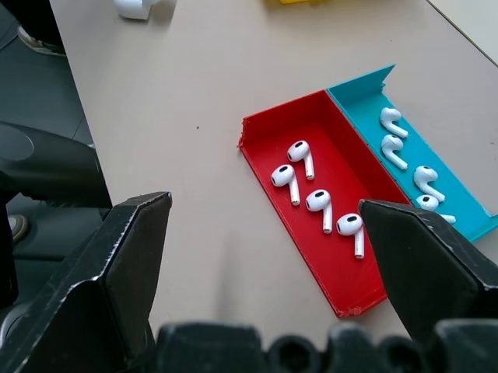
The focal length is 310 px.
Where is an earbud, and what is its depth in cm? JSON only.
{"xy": [319, 201], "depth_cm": 21.7}
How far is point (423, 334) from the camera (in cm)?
7.1
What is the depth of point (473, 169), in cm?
25.0
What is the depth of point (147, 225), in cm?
7.9
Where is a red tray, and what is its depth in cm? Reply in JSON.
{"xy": [348, 170], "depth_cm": 24.1}
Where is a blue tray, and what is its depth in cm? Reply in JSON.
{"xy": [360, 99], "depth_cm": 27.3}
